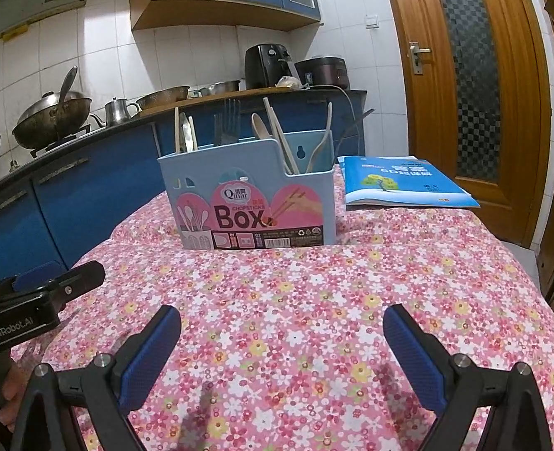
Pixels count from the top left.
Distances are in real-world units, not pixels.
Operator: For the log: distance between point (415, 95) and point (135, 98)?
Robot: Straight line: 137 cm.
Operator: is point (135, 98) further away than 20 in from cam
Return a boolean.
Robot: true
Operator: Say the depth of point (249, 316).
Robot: I'd estimate 18 cm.
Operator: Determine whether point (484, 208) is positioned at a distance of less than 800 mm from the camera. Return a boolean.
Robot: false
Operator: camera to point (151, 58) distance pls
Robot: Point (151, 58) sits about 93 cm away.
